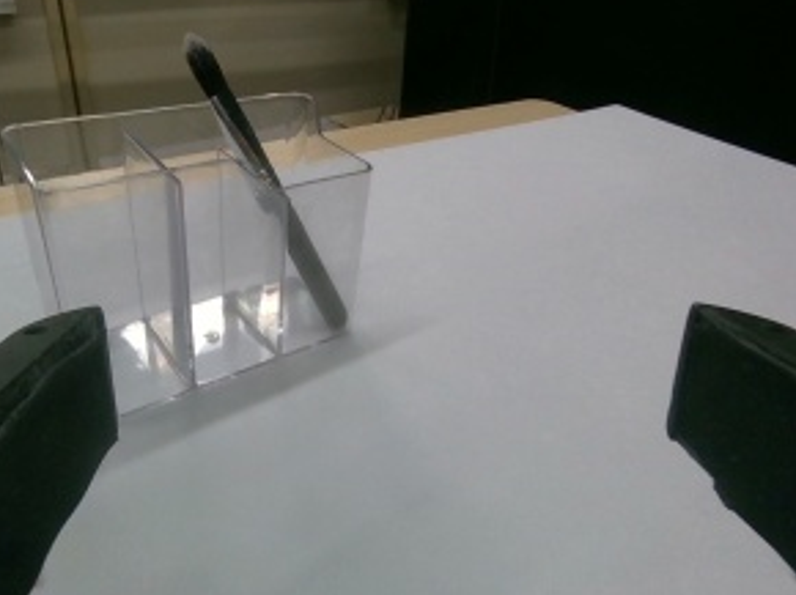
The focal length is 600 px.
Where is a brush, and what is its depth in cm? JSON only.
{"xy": [201, 58], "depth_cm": 23.2}
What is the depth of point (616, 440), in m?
0.245
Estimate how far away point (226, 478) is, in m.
0.216
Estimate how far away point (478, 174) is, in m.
0.469
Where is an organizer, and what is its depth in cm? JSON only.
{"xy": [160, 234], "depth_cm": 20.1}
